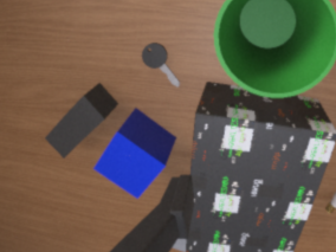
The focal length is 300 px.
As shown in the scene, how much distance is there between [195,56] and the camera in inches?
11.57

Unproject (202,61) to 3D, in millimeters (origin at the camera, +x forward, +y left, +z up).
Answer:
(294, -33, 64)

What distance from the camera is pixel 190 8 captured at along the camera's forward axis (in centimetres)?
27.4

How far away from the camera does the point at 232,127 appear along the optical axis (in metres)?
0.232

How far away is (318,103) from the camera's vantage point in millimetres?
270

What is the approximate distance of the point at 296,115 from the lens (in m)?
0.241

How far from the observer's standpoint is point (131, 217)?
1.361ft

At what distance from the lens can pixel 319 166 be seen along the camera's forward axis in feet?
0.754

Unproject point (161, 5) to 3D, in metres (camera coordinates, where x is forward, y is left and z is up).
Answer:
(0.279, 0.010, 0.116)

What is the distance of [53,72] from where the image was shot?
0.338 m

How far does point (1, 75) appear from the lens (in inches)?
14.05

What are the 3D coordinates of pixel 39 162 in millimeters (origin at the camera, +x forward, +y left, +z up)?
(408, 185, -48)
